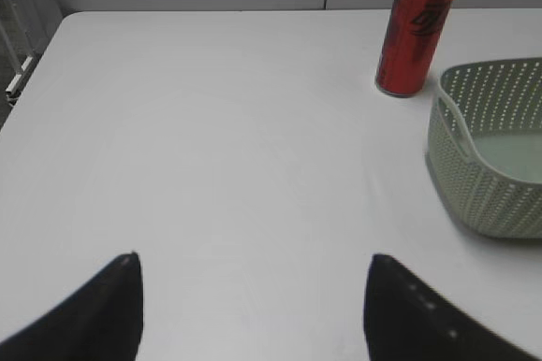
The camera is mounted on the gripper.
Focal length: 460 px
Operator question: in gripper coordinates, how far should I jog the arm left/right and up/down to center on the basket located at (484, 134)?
Right: 24.6 centimetres and down: 6.4 centimetres.
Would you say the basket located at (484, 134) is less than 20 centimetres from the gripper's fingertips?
No.
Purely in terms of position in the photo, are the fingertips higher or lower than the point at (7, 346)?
Higher.
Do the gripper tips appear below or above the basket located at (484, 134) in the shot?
Below.
